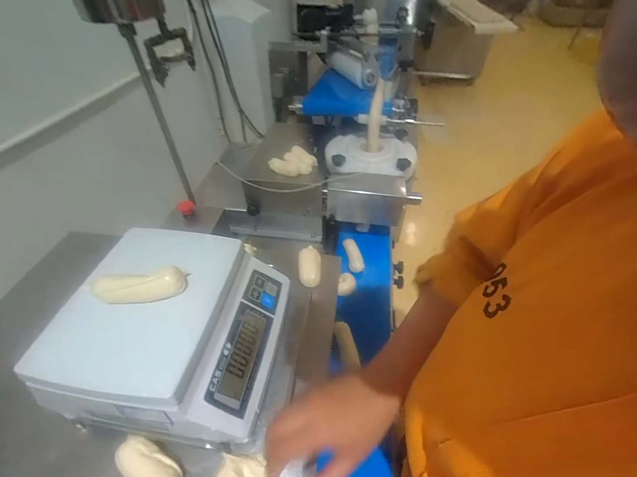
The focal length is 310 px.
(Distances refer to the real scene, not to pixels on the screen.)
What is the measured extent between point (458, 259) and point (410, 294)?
1.655ft

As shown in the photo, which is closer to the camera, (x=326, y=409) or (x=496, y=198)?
(x=326, y=409)

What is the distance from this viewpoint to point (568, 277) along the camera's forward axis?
18.8cm

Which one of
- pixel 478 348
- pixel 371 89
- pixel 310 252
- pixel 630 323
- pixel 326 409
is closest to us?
pixel 630 323

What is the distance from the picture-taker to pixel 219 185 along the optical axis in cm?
108.0

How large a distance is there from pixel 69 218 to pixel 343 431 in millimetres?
1107

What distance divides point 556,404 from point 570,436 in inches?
0.57

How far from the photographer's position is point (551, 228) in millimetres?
221

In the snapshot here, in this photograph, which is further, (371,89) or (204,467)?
(371,89)

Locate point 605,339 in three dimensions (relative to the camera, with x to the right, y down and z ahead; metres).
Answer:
(0.145, 0.051, 0.155)

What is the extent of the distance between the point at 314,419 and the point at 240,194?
0.937m

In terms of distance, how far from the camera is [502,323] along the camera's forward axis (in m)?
0.212

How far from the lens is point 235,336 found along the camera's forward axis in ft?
1.360

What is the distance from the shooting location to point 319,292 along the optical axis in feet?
1.878

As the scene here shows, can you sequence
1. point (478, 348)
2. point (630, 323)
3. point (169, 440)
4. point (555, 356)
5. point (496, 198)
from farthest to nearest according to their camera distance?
point (169, 440)
point (496, 198)
point (478, 348)
point (555, 356)
point (630, 323)

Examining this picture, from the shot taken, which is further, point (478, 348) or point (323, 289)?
point (323, 289)

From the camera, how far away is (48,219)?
953mm

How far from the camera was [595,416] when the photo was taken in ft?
0.481

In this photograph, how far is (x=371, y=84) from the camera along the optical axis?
0.973m

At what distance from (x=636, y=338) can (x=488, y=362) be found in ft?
0.263

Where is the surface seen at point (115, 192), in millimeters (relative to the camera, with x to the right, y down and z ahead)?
(-668, -152, 1009)

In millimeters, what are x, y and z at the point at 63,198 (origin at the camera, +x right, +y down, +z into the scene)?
(-788, -124, 947)

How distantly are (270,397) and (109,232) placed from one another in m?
0.940
